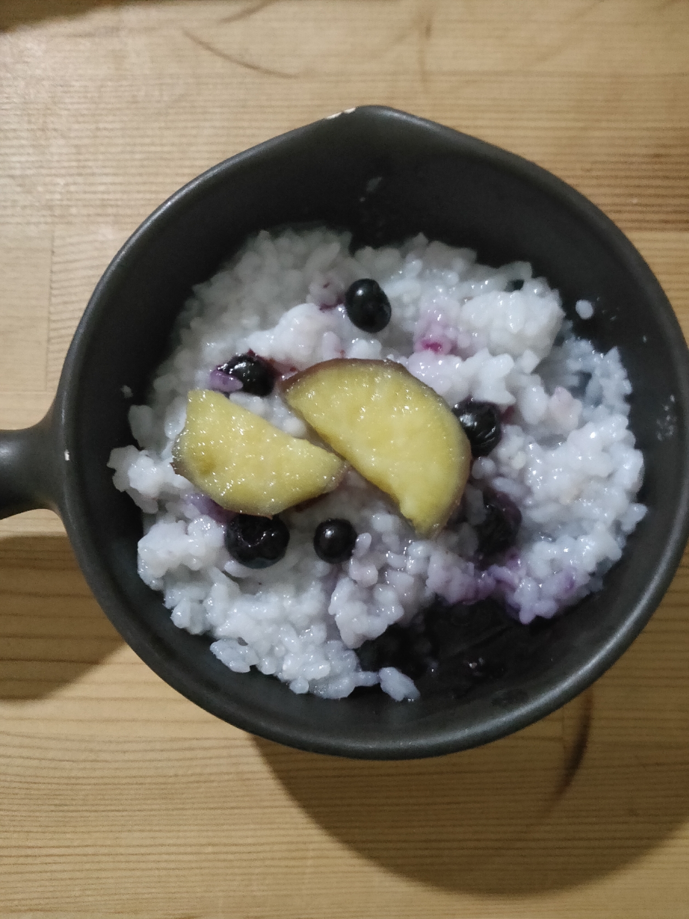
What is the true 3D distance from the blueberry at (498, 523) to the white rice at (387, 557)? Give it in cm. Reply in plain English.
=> The 3D distance between the blueberry at (498, 523) and the white rice at (387, 557) comes to 2.5 centimeters.
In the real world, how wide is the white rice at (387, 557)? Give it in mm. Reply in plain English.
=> The white rice at (387, 557) measures 113 millimeters across.
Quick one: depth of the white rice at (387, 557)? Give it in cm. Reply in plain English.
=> The distance between the lens and the white rice at (387, 557) is 24.7 centimeters.
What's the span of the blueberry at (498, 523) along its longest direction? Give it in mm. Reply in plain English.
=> Along its longest axis, the blueberry at (498, 523) measures 14 millimeters.
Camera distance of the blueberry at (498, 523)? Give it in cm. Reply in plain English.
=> The distance between the lens and the blueberry at (498, 523) is 24.3 centimeters.
